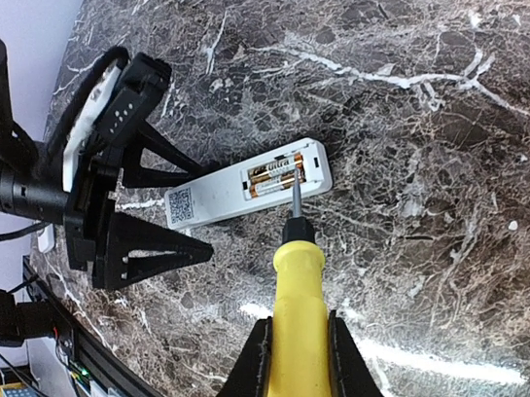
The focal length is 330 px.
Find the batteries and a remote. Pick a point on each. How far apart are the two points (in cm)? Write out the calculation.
Batteries: at (274, 173), depth ≈ 22.9 cm
Remote: at (221, 195), depth ≈ 24.7 cm
Difference in the image plane ≈ 4.5 cm
Depth difference = 24.7 - 22.9 = 1.8 cm
Distance = √(difference in the image plane² + depth difference²) = √(4.5² + 1.8²) = 4.8 cm
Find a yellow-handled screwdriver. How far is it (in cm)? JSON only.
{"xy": [297, 309], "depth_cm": 9.0}
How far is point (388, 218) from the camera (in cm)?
20.5
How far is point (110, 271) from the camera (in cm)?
18.1
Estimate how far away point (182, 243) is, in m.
0.20
